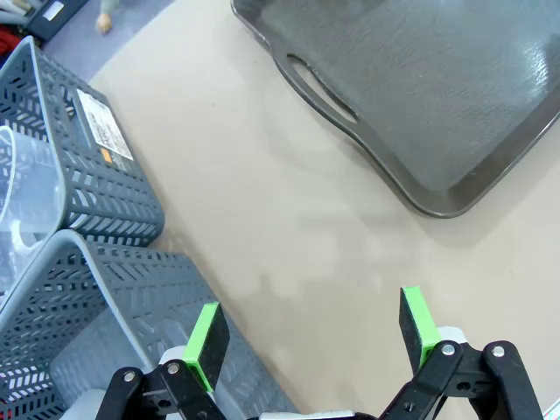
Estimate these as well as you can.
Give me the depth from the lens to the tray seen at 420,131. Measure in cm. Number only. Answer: 23.2
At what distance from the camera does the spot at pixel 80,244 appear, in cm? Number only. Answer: 14.5
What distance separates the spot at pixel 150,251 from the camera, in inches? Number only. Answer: 8.5
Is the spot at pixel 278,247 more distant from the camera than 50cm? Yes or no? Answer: no
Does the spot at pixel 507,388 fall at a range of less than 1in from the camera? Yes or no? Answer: no
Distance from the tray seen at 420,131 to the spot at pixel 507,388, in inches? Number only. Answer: 8.2
